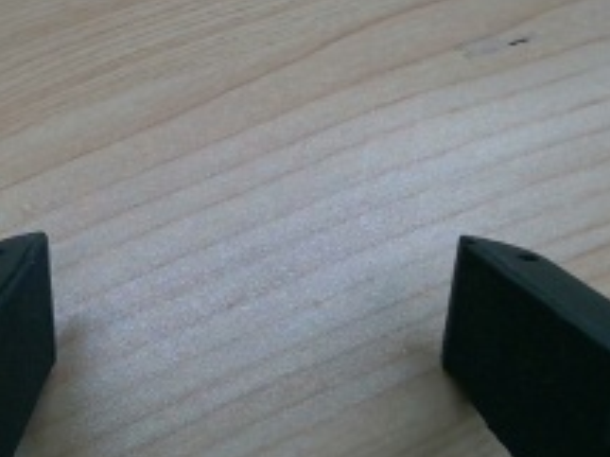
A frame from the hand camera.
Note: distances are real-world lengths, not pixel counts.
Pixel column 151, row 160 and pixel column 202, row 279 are three centimetres apart.
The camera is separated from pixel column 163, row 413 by ten centimetres.
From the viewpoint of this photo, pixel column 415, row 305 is twelve centimetres away.
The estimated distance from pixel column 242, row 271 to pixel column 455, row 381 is four centimetres.
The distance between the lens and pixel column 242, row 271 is eleven centimetres.
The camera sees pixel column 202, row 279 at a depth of eleven centimetres.
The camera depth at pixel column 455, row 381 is eleven centimetres.
